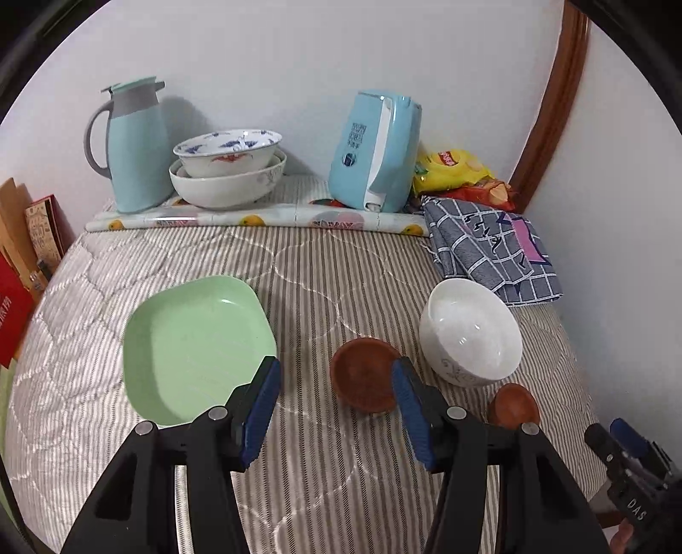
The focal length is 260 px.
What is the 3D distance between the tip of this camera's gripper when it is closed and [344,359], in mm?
103

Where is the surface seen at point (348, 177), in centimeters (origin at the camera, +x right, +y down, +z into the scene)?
(1.8, -19.0, 38.8)

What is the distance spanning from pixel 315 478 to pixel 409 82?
61.9 cm

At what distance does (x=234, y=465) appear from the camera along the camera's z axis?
2.47 inches

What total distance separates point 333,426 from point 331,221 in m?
0.275

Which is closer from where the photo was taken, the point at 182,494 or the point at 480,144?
the point at 182,494

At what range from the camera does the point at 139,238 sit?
31.9cm

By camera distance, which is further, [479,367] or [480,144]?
[480,144]

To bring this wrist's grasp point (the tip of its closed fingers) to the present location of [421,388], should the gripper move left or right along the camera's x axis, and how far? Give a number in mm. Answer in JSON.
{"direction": "right", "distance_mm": 32}

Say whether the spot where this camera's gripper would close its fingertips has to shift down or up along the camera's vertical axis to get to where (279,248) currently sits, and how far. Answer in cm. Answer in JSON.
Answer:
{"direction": "up", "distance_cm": 9.9}

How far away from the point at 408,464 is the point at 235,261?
302 mm

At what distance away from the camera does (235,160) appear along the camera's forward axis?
0.994ft

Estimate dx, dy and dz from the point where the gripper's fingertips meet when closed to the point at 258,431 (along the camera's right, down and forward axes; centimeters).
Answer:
(-2.7, 1.2, -5.2)

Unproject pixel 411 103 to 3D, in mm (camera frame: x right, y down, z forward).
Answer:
(98, -250, 262)

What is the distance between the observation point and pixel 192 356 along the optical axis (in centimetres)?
21.6

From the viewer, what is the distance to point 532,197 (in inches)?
20.43

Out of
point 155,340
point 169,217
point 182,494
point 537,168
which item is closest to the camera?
point 182,494

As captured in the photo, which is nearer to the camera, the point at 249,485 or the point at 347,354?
the point at 249,485

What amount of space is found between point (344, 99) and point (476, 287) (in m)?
0.408

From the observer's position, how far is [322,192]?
0.460m

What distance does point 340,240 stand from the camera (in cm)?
37.6

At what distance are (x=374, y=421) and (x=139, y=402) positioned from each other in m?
0.207

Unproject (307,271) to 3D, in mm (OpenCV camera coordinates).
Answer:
(-36, -30, 324)

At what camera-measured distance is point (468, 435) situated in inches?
2.51

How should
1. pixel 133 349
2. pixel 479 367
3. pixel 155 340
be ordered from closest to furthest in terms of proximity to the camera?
1. pixel 133 349
2. pixel 155 340
3. pixel 479 367

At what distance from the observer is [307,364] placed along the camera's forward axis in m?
0.246

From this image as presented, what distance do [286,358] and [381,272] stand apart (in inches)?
6.86
